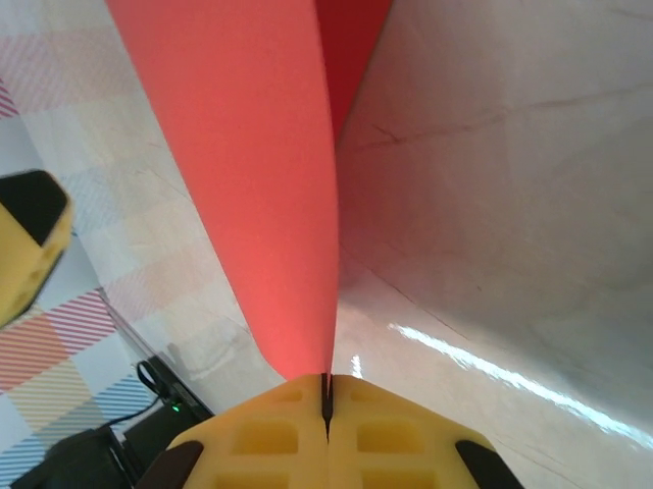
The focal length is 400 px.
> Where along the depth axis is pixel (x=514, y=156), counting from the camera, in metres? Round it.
About 0.07 m
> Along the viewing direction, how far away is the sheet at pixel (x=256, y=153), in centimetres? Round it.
About 11 cm
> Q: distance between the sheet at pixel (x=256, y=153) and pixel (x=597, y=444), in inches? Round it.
About 4 in
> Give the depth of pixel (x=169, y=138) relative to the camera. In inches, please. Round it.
About 7 in
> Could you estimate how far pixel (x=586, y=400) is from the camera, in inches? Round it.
About 3 in
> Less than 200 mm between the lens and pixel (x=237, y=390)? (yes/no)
No
